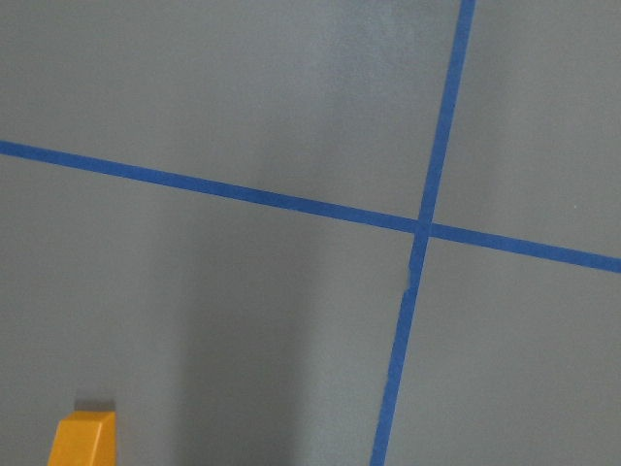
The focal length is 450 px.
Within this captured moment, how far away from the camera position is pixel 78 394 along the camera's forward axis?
13.20 inches

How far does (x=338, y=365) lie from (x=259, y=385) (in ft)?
0.197

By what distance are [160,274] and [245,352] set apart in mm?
85

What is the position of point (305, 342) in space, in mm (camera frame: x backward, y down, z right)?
(-329, 81, -5)

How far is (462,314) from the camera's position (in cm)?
32.5

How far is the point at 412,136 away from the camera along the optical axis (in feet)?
1.069

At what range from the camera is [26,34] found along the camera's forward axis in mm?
336

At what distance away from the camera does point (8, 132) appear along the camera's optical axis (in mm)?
337

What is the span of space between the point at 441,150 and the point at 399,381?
17.0cm

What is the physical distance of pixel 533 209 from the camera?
32.3 centimetres

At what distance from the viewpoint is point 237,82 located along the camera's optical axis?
1.084ft

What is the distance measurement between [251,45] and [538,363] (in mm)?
311

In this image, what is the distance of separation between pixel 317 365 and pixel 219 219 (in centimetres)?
12.9

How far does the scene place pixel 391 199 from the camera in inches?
12.86

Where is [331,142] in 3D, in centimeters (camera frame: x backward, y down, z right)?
(-32.8, -6.5, 1.4)

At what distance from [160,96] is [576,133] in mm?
304

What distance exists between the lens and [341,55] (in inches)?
12.90

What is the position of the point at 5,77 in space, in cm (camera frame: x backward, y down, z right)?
(-33.7, -11.6, -23.1)
